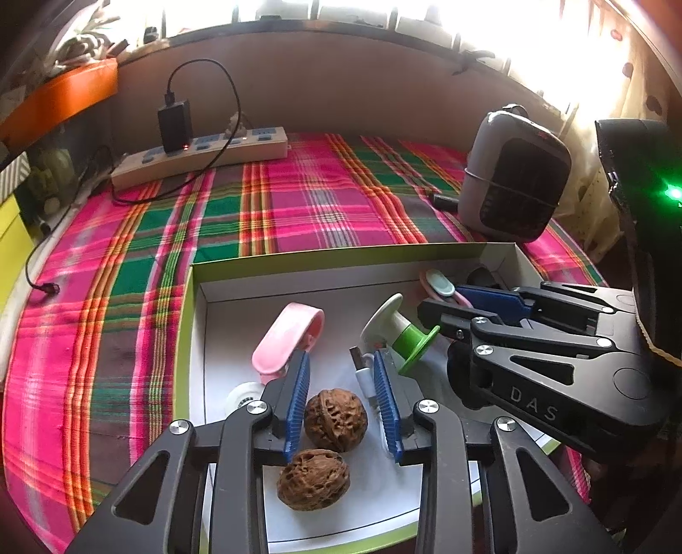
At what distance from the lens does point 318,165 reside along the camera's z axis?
0.989 ft

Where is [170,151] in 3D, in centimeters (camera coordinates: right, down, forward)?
(-22.8, -18.6, 26.1)

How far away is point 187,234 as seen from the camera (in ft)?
0.641

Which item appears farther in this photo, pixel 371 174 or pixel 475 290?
pixel 371 174

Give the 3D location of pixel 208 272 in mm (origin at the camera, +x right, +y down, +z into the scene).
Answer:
(-75, -10, 136)

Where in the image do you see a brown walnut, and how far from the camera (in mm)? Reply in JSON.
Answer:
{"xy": [336, 420], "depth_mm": 100}

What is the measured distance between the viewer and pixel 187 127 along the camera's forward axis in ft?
0.846

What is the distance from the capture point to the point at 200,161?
267 mm

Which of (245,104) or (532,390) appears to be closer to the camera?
(532,390)

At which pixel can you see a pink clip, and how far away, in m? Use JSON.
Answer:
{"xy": [286, 341], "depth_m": 0.121}

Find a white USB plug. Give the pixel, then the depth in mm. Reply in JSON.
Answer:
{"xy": [362, 371], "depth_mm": 124}

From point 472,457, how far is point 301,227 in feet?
0.646

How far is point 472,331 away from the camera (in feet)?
0.370

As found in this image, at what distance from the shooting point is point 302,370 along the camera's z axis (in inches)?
4.04

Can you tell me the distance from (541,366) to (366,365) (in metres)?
0.082

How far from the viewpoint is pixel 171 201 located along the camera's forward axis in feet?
0.749

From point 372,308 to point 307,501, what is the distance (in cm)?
12.0

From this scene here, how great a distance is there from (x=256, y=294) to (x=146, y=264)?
10.7 centimetres

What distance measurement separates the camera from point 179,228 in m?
0.200
